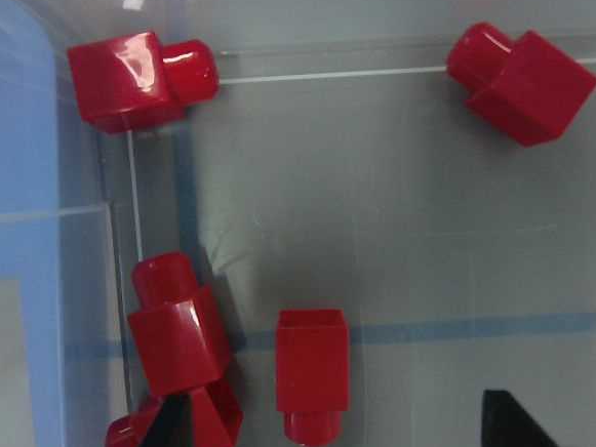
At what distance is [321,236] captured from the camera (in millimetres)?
239

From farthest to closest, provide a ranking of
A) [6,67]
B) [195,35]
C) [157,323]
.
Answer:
[195,35], [157,323], [6,67]

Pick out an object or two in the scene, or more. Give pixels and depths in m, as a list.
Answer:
- red block [313, 366]: 0.201 m

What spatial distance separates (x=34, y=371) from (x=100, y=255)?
0.068 metres

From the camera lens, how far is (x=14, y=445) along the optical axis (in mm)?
164

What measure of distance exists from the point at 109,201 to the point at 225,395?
0.362 feet

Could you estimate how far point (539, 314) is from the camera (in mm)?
242

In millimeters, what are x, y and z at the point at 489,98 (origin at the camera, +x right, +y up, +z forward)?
(83, 54, 208)

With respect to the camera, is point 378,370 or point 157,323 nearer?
point 157,323

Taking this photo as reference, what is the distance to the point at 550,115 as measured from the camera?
7.88 inches

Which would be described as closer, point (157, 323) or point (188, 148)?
point (157, 323)

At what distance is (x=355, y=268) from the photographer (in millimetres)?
240

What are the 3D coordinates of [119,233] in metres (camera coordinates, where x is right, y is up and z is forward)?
(-0.089, -0.005, 0.237)

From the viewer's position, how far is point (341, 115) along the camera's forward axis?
0.237m

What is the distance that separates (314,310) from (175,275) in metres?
0.070

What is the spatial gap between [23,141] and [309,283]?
140 mm

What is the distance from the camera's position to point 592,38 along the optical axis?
23.5cm

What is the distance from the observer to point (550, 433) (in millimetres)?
245
